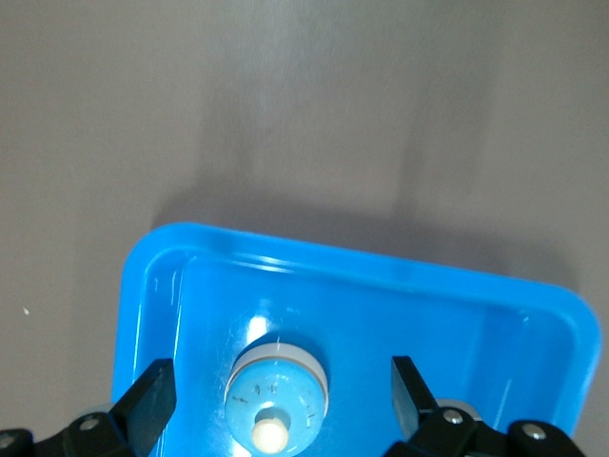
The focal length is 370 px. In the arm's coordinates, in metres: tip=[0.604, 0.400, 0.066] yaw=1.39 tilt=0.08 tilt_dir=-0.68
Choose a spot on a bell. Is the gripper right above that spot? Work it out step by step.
Bell: pixel (275, 404)
Spot straight below the gripper: (292, 306)
Error right in the picture ≈ -0.008 m
Error up in the picture ≈ -0.042 m
Picture right, in the arm's axes = (cos(yaw), sin(yaw)) = (cos(1.39), sin(1.39)) = (0.180, 0.984)
Picture up, in the arm's axes = (-sin(yaw), cos(yaw)) = (-0.984, 0.180)
Move = error right × picture right + error up × picture up = -0.008 × (0.180, 0.984) + (-0.042) × (-0.984, 0.180) = (0.040, -0.015) m
New position = tip + move = (0.604, 0.400) + (0.040, -0.015) = (0.644, 0.385) m
Distance to move = √(0.040² + (-0.015)²) = 0.043 m
Lined up (within 0.02 m)? 0.043 ≥ 0.02, so no
